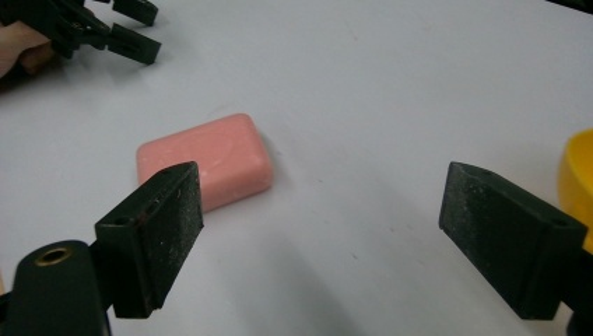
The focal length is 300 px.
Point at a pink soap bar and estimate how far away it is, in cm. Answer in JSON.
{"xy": [221, 143], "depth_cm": 18.6}
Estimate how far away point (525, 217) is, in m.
0.069
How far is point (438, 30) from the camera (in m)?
0.288
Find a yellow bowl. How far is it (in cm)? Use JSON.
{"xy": [575, 174], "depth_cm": 12.2}
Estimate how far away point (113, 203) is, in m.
0.198
